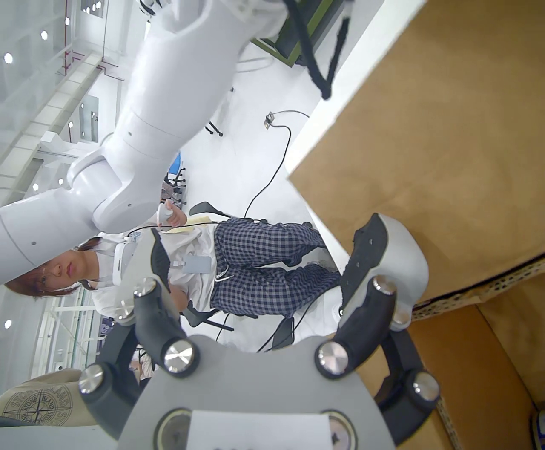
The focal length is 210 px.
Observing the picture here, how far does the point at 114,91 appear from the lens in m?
4.81

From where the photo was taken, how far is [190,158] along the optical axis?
148.18 inches

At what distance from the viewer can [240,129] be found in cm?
226.5

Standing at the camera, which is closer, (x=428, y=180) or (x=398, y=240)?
(x=398, y=240)

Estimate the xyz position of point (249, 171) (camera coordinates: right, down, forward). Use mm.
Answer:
(-138, -427, 1940)

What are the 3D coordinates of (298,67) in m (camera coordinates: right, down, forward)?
(0.272, -1.156, 1.517)

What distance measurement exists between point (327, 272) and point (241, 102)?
7.397 ft

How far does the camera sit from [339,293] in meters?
0.65

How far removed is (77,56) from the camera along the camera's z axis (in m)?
4.63

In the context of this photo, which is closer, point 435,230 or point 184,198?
point 435,230

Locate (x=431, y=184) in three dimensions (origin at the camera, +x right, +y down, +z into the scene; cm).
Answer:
(9.4, -1.8, 10.6)

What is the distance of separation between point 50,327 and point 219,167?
12.327ft

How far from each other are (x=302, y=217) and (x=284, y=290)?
1.978 ft

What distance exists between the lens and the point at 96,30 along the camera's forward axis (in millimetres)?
4297

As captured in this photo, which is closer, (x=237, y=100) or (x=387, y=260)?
(x=387, y=260)

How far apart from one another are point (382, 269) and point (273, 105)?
1.96 m

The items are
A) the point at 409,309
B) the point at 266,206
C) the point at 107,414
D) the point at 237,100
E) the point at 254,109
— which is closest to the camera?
the point at 107,414

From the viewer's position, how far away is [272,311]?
73.9cm

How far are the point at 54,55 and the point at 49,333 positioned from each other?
237.45 inches

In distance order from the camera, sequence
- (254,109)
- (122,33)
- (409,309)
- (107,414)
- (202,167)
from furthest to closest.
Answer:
(122,33) → (202,167) → (254,109) → (409,309) → (107,414)

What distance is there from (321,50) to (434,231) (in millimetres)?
1628

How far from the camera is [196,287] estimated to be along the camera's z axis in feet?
2.87

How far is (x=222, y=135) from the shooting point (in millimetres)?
2695
